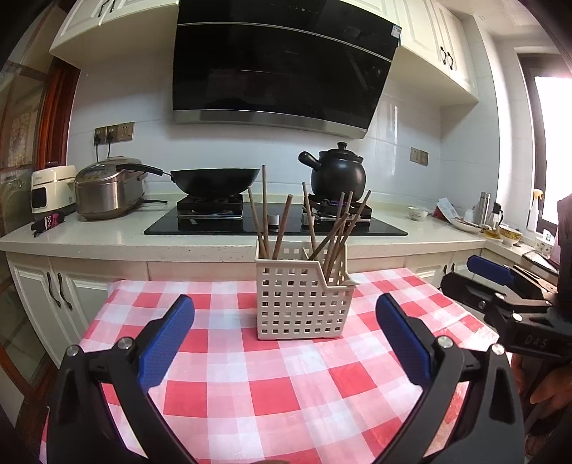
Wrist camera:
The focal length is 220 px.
- The surface at <339, 161>: more than 400 millimeters from the lens or not?
- Yes.
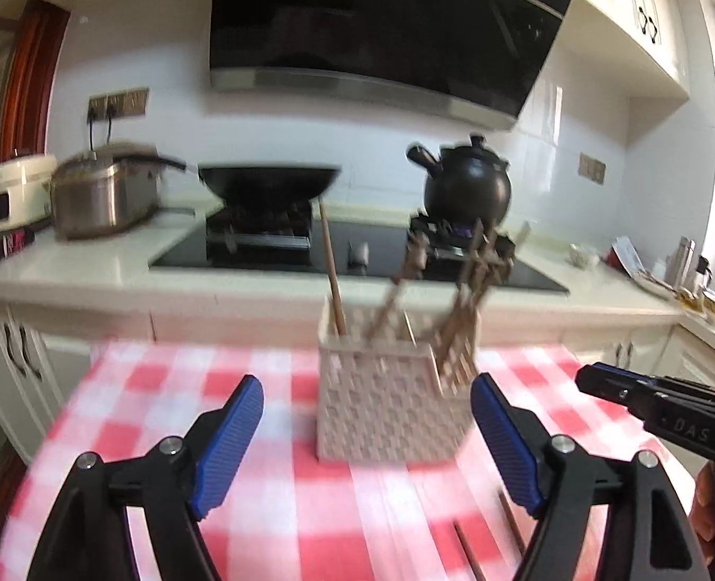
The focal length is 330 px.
- The surface at <163, 180>: more than 2000 millimeters from the lens or not?
- No.
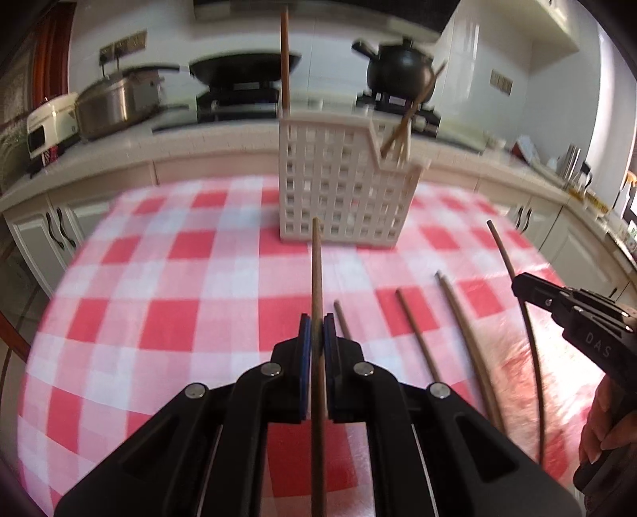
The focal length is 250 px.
- The surface at <513, 255>: more than 500 millimeters from the lens or not?
- No.
